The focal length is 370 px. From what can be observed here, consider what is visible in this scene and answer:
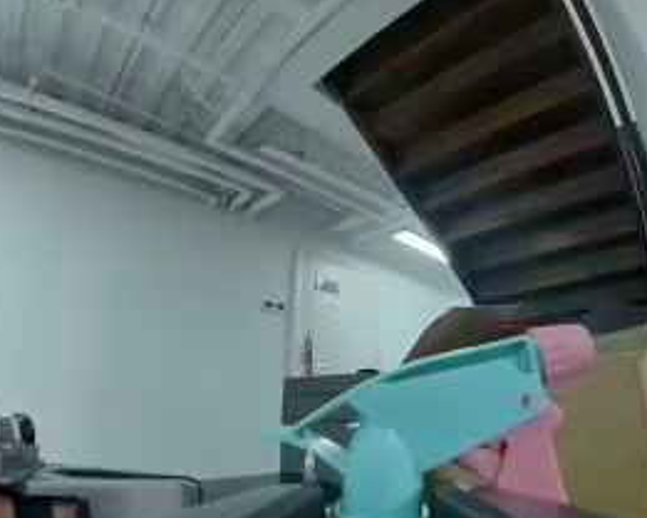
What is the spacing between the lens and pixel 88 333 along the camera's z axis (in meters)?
2.045

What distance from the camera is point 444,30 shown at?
1528 millimetres

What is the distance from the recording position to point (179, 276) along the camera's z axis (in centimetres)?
250.8

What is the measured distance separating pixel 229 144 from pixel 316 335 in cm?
163.3

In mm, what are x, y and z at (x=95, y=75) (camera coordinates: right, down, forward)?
(-1391, -1123, 2051)

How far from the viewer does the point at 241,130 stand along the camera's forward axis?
2294mm

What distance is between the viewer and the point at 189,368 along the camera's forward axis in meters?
2.370

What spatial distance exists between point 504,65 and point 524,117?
0.878 ft

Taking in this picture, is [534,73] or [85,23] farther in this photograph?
[85,23]

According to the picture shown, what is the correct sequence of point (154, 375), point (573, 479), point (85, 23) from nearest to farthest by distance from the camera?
1. point (573, 479)
2. point (85, 23)
3. point (154, 375)

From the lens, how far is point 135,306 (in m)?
2.268

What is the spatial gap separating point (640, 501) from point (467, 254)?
2146 millimetres

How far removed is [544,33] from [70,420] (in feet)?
10.115

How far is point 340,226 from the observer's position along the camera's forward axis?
333.5 cm

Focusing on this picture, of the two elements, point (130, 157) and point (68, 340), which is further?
point (130, 157)

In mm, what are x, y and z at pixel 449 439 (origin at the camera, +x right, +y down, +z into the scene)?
(34, 50, 91)

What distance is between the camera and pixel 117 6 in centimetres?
164.4

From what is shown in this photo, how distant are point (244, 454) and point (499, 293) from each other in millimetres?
2112

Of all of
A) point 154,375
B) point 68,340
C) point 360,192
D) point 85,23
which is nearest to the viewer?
point 85,23

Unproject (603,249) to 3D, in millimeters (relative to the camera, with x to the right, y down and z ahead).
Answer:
(1643, -98, 1844)

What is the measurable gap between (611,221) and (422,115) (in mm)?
1187

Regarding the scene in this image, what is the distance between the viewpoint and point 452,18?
58.73 inches

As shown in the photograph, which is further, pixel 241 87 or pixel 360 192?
pixel 360 192
